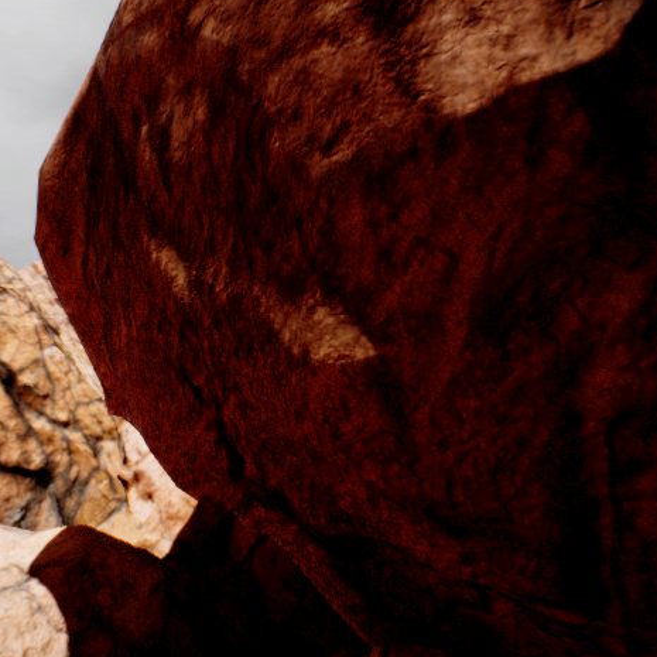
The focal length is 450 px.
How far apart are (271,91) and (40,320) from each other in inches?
1149

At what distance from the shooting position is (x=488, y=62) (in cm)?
293

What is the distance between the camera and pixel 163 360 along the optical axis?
546 centimetres

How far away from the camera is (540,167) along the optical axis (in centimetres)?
286

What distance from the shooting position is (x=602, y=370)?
289cm

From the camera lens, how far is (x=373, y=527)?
4.70 metres

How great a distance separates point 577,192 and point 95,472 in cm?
2731

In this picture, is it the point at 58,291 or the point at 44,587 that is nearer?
the point at 58,291

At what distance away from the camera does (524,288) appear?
296cm

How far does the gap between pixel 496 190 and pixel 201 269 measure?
290 cm

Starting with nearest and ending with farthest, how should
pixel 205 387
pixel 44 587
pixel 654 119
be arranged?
pixel 654 119, pixel 205 387, pixel 44 587

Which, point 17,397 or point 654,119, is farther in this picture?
point 17,397

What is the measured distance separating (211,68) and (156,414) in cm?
443

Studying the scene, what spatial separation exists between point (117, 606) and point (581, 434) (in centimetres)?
1089

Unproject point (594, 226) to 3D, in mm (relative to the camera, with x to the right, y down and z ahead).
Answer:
(1576, -612, 2829)

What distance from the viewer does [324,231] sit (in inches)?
140

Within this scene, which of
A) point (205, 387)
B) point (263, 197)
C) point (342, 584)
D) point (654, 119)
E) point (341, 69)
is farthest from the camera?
point (342, 584)

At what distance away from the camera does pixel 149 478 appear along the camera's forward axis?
2529cm

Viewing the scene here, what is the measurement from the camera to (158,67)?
4713 mm

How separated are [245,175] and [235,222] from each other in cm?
44

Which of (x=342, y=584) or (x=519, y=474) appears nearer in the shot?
(x=519, y=474)

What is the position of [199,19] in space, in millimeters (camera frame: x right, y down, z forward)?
(-1286, -3076, 4350)

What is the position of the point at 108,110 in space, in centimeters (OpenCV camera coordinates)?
(-286, -281, 559)
